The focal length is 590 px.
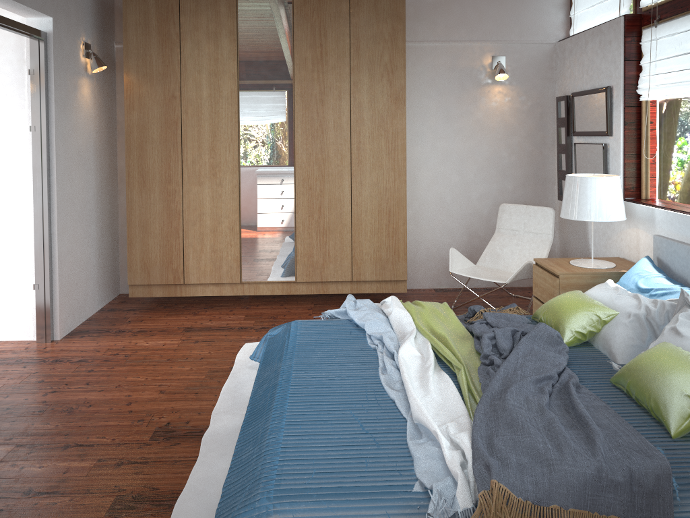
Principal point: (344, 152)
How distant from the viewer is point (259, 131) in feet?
15.1

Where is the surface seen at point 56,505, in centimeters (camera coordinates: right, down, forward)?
(-108, 132, 220)

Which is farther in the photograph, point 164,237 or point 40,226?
point 164,237

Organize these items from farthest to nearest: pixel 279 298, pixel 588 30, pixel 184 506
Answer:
pixel 279 298
pixel 588 30
pixel 184 506

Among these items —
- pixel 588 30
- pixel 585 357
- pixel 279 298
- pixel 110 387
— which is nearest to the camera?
pixel 585 357

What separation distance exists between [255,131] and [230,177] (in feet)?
1.31

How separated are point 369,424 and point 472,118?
3498mm

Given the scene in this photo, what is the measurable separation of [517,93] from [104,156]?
3592 mm

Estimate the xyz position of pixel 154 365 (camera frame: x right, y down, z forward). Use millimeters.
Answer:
(-1151, 1286, 3554)

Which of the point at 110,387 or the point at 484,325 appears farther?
the point at 110,387

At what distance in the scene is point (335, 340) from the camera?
308 centimetres

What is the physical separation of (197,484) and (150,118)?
291 cm

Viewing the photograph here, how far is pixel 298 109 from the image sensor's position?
461cm

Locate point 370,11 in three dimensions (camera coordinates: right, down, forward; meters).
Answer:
(0.20, -1.10, 4.60)

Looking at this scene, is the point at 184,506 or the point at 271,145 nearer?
the point at 184,506

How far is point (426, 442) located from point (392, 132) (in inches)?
115

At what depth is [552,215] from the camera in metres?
4.58

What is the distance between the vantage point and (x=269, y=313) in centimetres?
456

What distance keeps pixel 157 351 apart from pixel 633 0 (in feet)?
13.2

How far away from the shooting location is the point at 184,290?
4.65 metres

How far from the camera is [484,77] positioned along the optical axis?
5247 millimetres

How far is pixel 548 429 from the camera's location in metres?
1.87

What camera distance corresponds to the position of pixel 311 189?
4628 millimetres
